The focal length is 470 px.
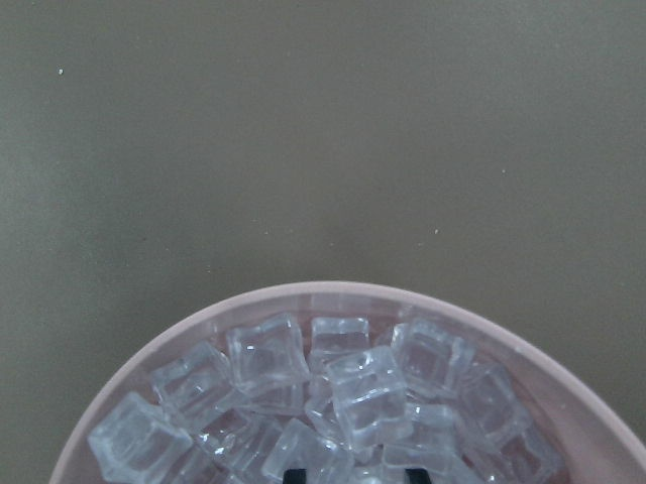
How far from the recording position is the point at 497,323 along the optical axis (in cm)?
21.9

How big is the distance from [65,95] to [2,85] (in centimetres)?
5.5

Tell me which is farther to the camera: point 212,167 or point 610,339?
point 212,167

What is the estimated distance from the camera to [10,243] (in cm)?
29.9

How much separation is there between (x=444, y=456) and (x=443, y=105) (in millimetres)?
164

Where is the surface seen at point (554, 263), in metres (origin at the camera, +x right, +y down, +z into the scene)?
(0.106, 0.009, 0.216)

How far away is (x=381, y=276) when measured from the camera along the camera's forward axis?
23.6 centimetres

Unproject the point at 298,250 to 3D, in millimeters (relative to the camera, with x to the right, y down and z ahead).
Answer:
(-13, 3, 249)

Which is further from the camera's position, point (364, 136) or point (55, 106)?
point (55, 106)

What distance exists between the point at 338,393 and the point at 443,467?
4.4 centimetres

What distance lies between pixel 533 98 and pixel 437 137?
0.048 metres

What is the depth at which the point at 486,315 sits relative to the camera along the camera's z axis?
221 millimetres

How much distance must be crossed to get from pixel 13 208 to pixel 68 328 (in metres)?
0.090

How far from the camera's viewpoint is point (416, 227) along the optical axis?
23.4cm

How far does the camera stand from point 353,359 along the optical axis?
0.580ft

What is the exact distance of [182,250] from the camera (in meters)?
0.267

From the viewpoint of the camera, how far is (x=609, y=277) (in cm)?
21.0

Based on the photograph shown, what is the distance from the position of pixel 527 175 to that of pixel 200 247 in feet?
0.573

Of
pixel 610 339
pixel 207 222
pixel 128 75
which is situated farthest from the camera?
pixel 128 75

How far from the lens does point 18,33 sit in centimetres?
32.0

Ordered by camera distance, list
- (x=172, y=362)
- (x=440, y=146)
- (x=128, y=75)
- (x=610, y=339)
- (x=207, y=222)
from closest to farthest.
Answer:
1. (x=172, y=362)
2. (x=610, y=339)
3. (x=440, y=146)
4. (x=207, y=222)
5. (x=128, y=75)

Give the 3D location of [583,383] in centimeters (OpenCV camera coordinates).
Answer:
(11.5, 6.1, 20.7)
